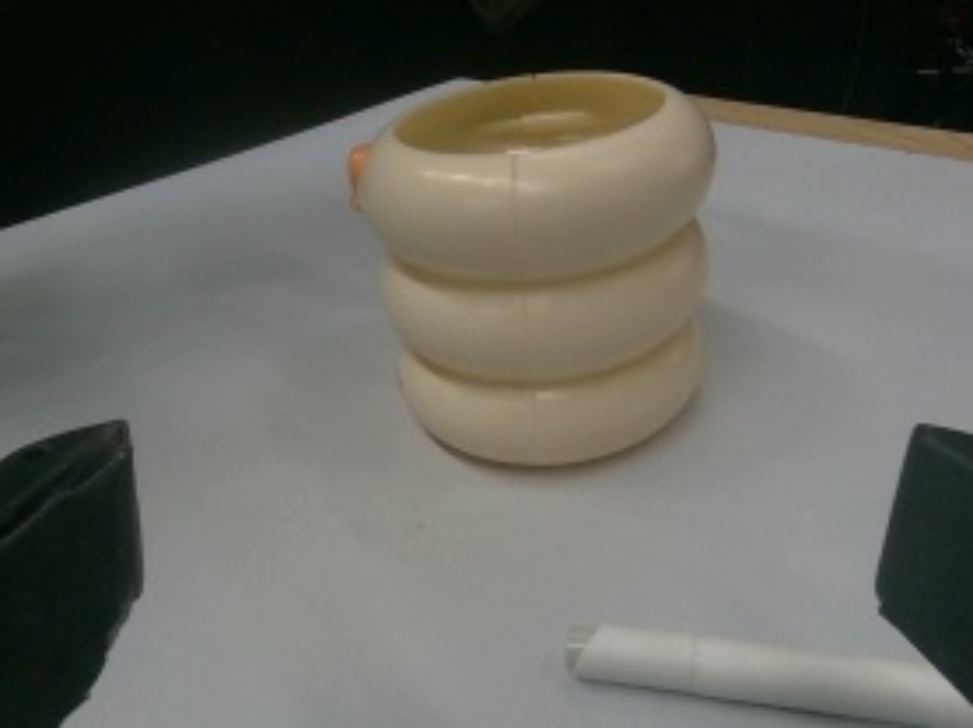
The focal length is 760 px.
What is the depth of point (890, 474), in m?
0.217
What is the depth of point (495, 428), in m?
0.230
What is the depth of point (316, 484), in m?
0.253
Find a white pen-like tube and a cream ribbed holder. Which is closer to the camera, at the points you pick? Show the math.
White pen-like tube: pixel (859, 687), depth ≈ 15.7 cm
Cream ribbed holder: pixel (530, 187), depth ≈ 18.5 cm
Comparison: 15.7 < 18.5
Closer to the camera: white pen-like tube
